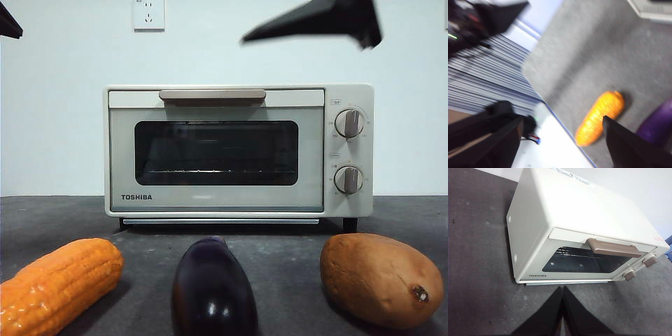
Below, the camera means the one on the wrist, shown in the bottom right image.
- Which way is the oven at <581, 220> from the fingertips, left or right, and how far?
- 3.1 centimeters right
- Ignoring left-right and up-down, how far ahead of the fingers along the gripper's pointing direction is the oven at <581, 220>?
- 16.9 centimeters
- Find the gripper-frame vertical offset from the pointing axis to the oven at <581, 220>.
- 2.7 centimeters up
